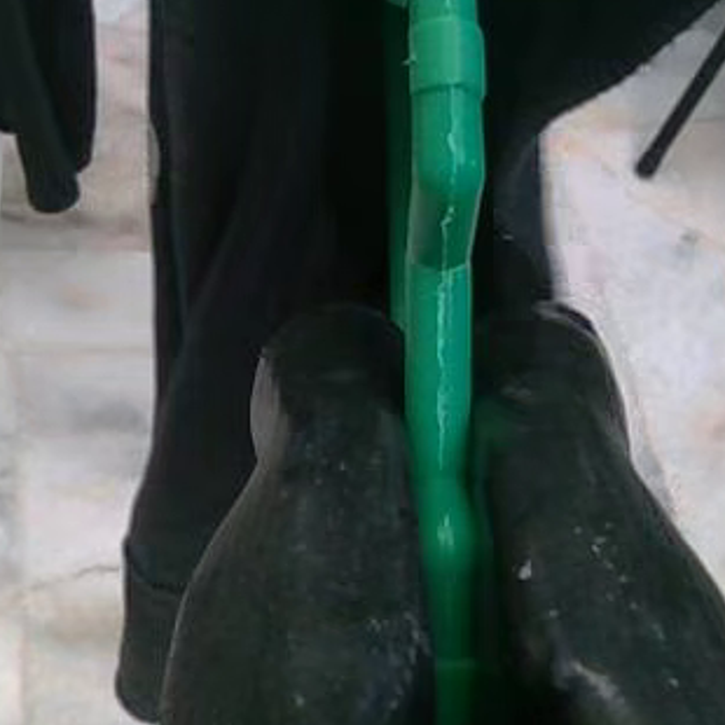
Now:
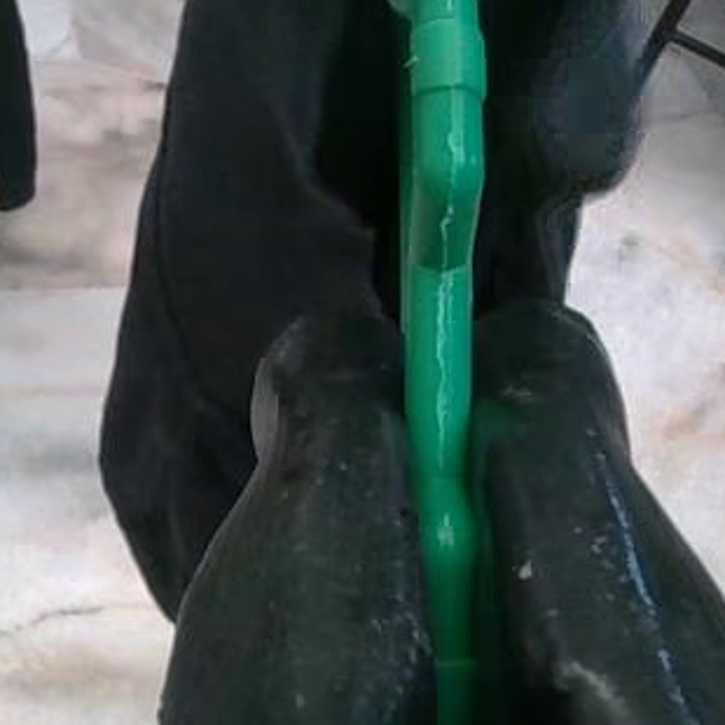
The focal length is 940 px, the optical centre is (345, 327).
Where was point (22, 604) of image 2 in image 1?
[64, 557]
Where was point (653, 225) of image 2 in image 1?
[715, 223]
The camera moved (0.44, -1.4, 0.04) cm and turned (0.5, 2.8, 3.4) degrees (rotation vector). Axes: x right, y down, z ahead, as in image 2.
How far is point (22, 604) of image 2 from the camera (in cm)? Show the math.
Same point in image 1: (64, 557)
Lens distortion: small
Without the rotation = (64, 557) rotated by (-0.5, -2.8, -3.4) degrees = (27, 587)
Parallax in y = 587 - 604 = -17 px
Pixels from centre = 587 - 327 = 260 px
Depth = (focal length * move down - pixels from centre * move ahead) / parallax = (940 * (-1.4) - 260 * 0.04) / (-17) = (-1316 - 10.4) / (-17) = -1326.4 / (-17) = 78.0 cm
